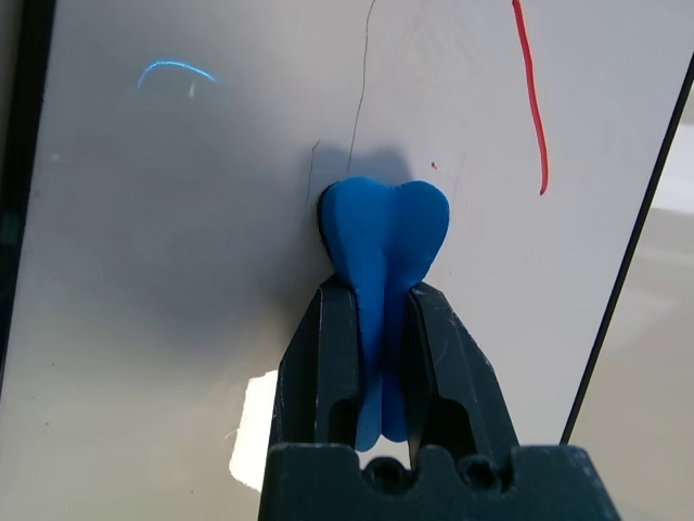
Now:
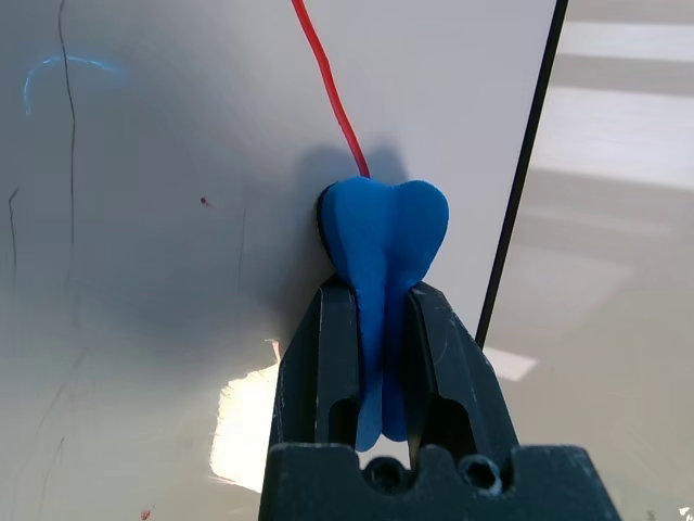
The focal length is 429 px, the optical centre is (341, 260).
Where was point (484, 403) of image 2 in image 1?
on the gripper
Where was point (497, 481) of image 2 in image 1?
on the gripper
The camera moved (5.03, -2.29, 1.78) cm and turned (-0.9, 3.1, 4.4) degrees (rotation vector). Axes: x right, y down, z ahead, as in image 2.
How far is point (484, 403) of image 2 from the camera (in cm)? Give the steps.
Match in image 1: it moves with the camera, so can't triangulate
Depth by eye ≈ 8.0 cm
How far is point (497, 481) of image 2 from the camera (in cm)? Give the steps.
Match in image 1: it moves with the camera, so can't triangulate
Depth by eye ≈ 6.4 cm
